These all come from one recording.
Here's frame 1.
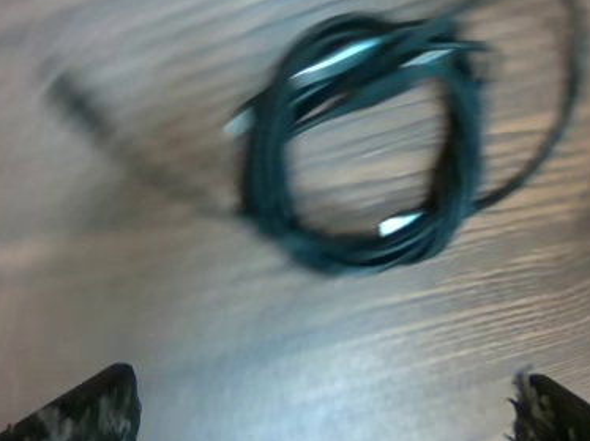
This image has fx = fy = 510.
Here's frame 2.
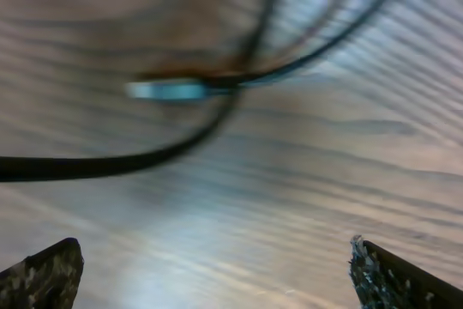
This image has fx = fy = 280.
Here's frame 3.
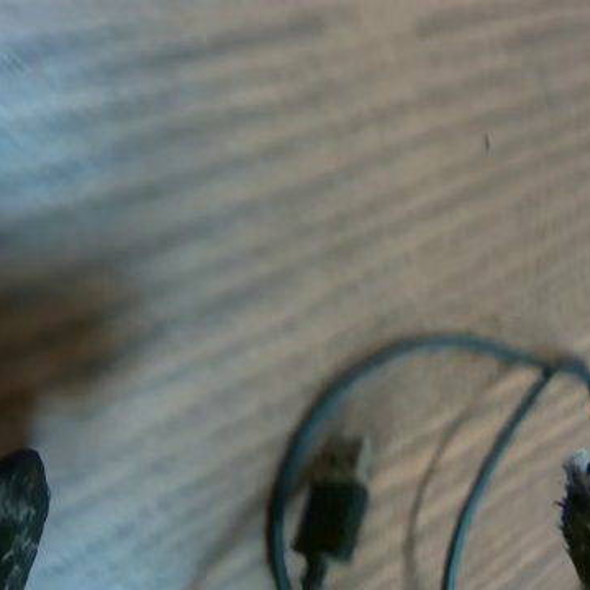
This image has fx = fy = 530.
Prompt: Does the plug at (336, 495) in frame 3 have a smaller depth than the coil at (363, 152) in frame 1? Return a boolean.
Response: true

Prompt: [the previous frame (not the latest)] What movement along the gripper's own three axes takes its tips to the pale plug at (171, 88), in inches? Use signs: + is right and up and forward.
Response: [-0.7, 1.8, 1.8]

